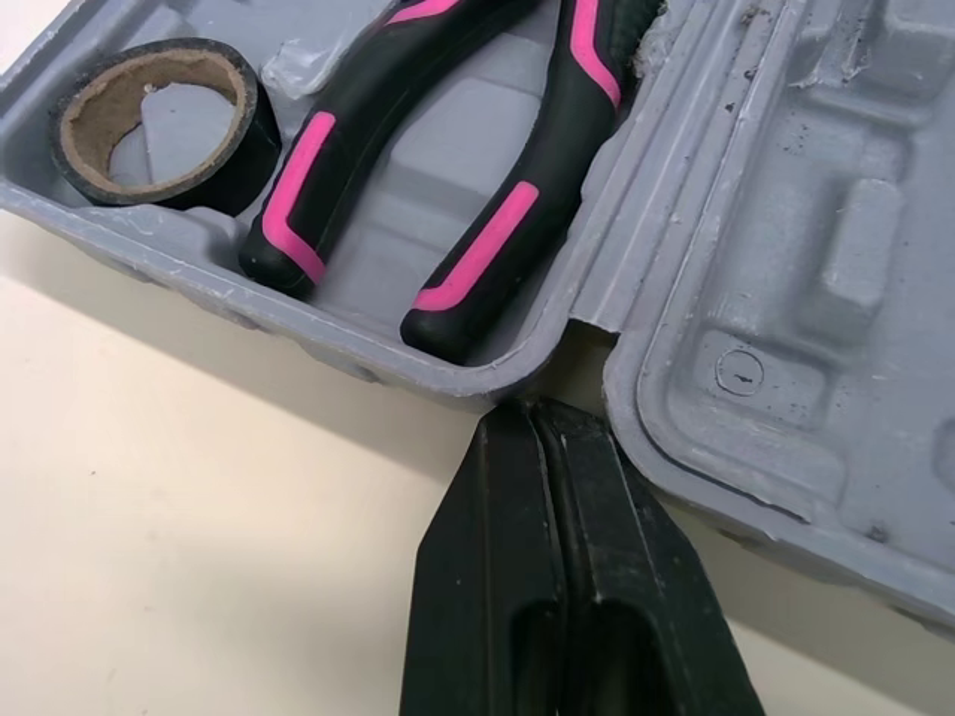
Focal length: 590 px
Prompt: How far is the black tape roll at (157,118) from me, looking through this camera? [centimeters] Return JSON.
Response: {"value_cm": 11.9}

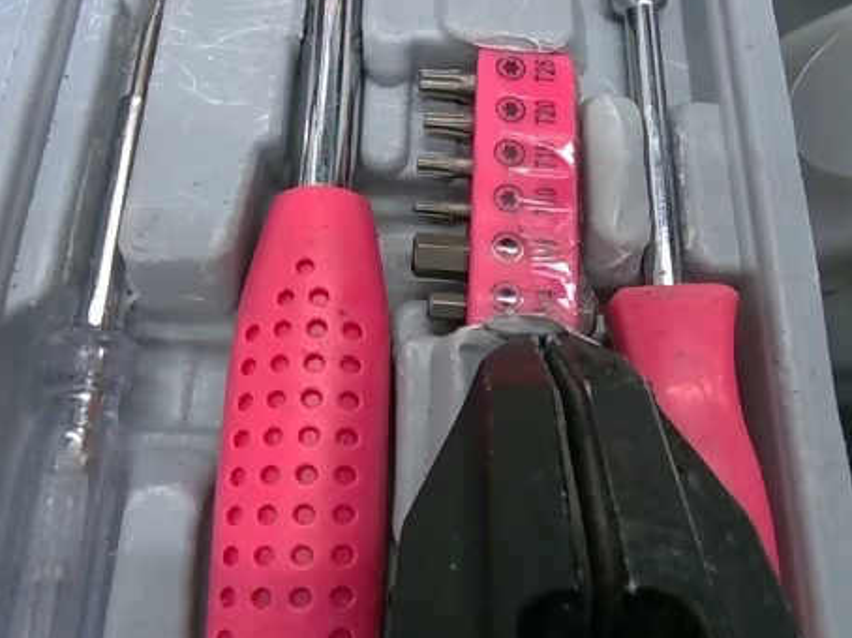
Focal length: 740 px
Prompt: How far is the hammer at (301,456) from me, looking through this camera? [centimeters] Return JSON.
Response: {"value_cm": 9.0}

